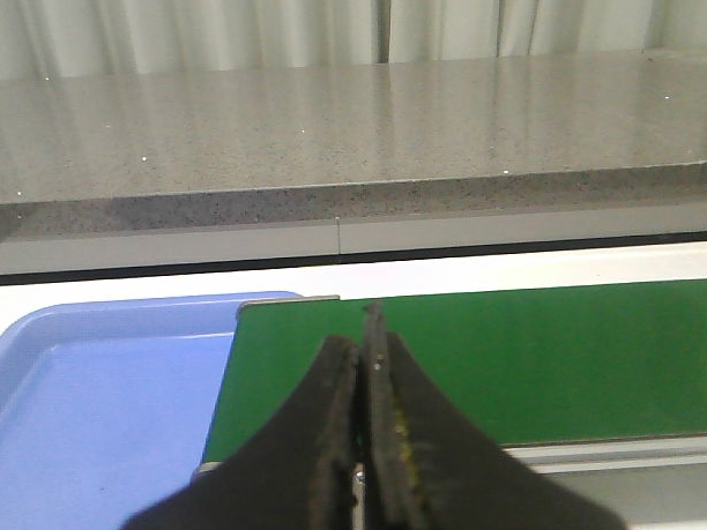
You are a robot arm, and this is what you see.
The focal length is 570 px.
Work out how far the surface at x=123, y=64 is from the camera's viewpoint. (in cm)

It's about 107.0 centimetres away.

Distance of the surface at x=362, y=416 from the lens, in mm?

Roughly 106 millimetres from the viewpoint.

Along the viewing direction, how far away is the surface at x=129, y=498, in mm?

Its depth is about 371 millimetres.

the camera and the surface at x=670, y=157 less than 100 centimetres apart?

Yep.

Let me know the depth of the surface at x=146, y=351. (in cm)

The surface at x=146, y=351 sits about 49.6 centimetres away.

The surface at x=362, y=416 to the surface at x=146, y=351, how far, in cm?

Just about 43.2 centimetres.

